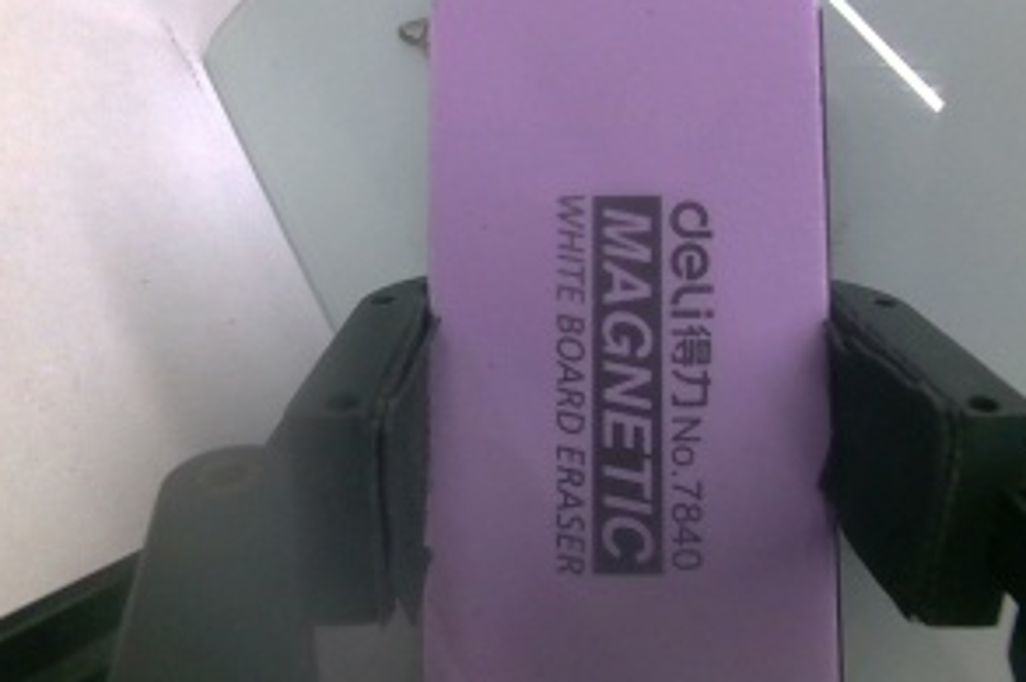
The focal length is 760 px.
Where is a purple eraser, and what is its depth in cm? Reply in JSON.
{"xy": [632, 533], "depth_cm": 7.7}
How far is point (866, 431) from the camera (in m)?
0.074
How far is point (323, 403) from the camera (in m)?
0.067
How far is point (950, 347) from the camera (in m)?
0.074
